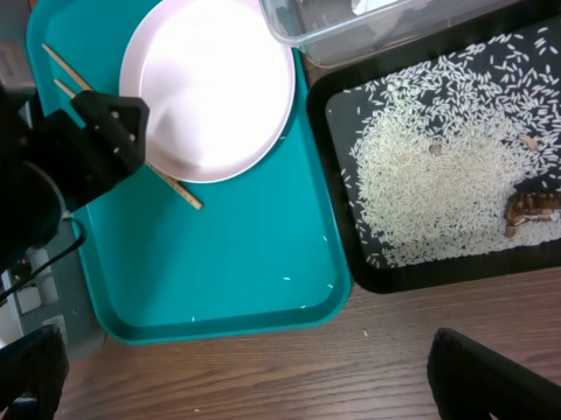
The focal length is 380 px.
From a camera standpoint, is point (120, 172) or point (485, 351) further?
point (120, 172)

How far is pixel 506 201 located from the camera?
1.046 feet

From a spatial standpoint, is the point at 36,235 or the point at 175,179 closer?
the point at 36,235

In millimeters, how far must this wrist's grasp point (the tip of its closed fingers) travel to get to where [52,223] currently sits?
206

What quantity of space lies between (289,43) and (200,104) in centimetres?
14.8

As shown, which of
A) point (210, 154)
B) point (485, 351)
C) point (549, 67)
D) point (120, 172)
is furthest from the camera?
point (210, 154)

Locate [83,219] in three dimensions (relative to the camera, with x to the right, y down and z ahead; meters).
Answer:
(-0.234, 0.012, 0.430)

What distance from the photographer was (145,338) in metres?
0.417

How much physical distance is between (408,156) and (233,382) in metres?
0.294

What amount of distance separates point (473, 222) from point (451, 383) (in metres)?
0.268

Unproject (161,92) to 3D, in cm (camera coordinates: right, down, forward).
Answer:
(-12.4, -12.3, 38.6)

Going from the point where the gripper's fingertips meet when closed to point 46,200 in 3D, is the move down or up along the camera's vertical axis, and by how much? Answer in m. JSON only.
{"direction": "up", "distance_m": 0.041}

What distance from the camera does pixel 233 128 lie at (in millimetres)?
371

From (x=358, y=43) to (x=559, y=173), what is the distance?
0.183 meters

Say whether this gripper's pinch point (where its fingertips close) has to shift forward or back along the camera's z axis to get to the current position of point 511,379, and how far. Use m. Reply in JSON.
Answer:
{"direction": "back", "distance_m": 0.023}

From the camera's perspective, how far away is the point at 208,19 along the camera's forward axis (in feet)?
1.191

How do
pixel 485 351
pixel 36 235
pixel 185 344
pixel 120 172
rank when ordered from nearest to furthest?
1. pixel 485 351
2. pixel 36 235
3. pixel 120 172
4. pixel 185 344

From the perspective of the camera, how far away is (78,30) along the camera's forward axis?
1.335 feet

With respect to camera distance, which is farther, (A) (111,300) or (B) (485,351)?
(A) (111,300)

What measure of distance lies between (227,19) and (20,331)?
371 mm

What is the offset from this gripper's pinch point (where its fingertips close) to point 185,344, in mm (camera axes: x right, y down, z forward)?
(-99, 119, 328)

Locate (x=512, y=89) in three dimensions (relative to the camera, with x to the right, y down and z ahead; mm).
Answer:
(179, -94, 309)

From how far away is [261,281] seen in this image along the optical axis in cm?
38.5

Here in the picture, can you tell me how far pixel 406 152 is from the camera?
1.096 feet

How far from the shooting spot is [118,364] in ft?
1.484

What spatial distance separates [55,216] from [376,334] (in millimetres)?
292

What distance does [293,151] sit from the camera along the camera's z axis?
361 millimetres
